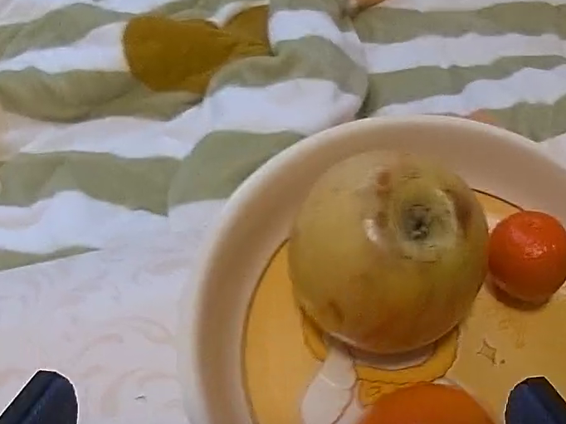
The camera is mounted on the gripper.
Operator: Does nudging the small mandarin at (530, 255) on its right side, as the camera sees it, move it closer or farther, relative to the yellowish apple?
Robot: Closer.
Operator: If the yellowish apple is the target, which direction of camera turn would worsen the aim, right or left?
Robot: Left.
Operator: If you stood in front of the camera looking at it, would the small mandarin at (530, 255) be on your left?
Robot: Yes.
